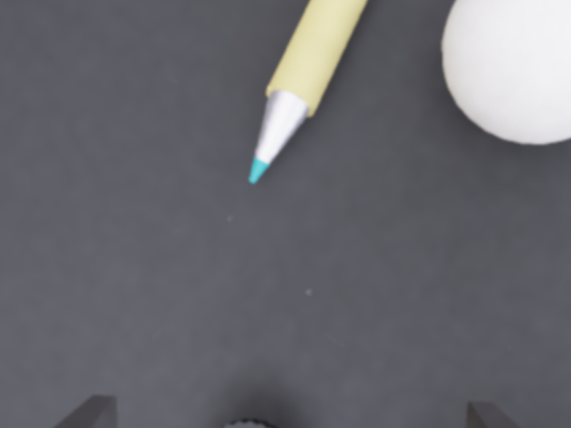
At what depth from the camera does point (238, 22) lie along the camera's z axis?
198 millimetres

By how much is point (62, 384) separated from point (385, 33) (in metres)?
0.137

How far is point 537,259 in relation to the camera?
0.176 m

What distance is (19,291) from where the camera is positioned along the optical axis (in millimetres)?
180

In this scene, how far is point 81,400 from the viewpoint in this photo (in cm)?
17.2

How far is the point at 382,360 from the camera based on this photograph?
17.1 cm

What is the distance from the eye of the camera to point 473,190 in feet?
0.596

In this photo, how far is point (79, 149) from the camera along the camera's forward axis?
0.190m

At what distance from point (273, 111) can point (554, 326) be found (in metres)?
0.096

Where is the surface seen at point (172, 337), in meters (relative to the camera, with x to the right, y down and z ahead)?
(-0.031, 0.034, 0.175)

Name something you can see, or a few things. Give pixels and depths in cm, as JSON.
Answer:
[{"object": "ball", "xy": [546, 41], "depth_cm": 14.2}, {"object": "marker", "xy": [317, 46], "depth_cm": 17.9}]

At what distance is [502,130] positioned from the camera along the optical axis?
0.162m

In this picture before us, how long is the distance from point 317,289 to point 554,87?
0.078m

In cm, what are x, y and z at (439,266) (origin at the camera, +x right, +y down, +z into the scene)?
(4.3, 1.4, 17.7)
